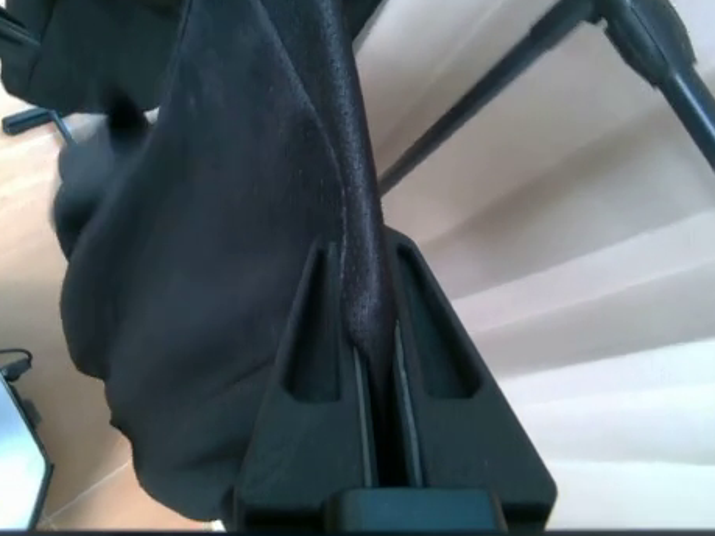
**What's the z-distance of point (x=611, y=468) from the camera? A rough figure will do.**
~85cm

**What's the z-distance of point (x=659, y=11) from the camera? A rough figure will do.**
~31cm

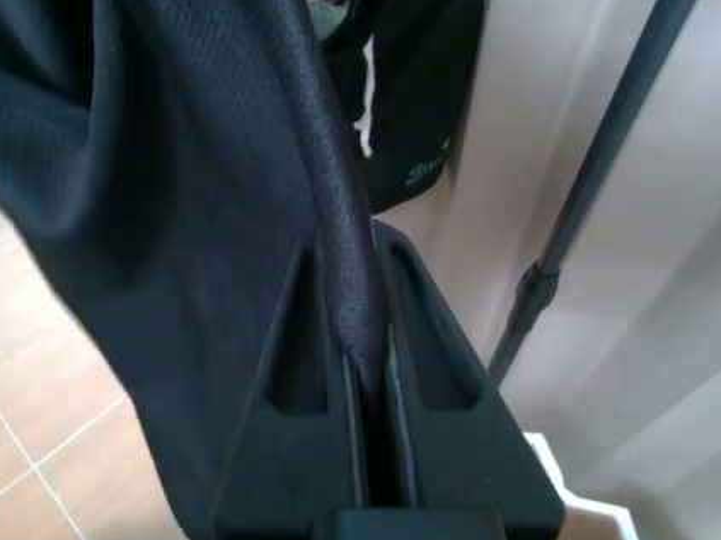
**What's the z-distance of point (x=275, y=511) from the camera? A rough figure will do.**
~7cm

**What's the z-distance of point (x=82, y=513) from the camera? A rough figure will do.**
~107cm

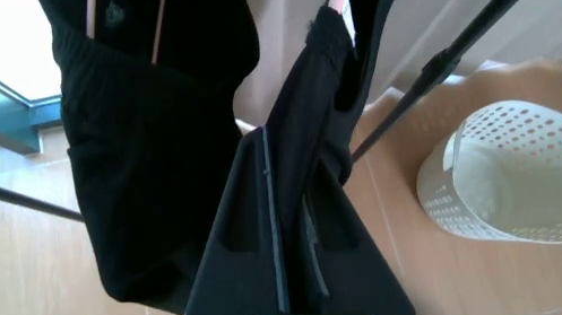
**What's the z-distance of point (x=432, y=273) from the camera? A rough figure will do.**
~121cm

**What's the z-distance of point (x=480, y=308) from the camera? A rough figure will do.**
~118cm

